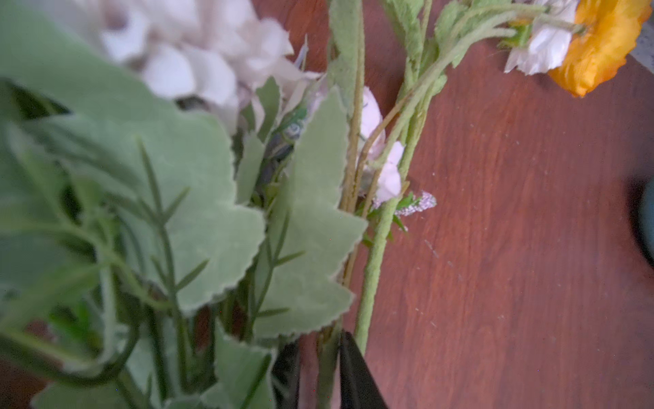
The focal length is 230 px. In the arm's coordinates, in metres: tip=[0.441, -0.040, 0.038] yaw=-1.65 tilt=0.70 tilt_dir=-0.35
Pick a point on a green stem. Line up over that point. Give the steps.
Green stem: pixel (327, 372)
Going straight down, the gripper lands at: (318, 345)
Error right in the image ~ 0.004 m
Error up in the image ~ -0.010 m
Image right, in the arm's axes = (cos(yaw), sin(yaw)) = (cos(-1.65), sin(-1.65)) = (-0.079, -0.997)
Image up, in the arm's axes = (-sin(yaw), cos(yaw)) = (0.997, -0.079)
Move = error right * image right + error up * image up = 0.004 * (-0.079, -0.997) + (-0.010) * (0.997, -0.079) = (-0.010, -0.003) m
New position = tip + move = (0.441, -0.040) + (-0.010, -0.003) = (0.431, -0.043) m
Length of the move = sqrt((-0.010)**2 + (-0.003)**2) = 0.010 m
Already lined up (within 0.02 m)? 0.010 < 0.02, so yes
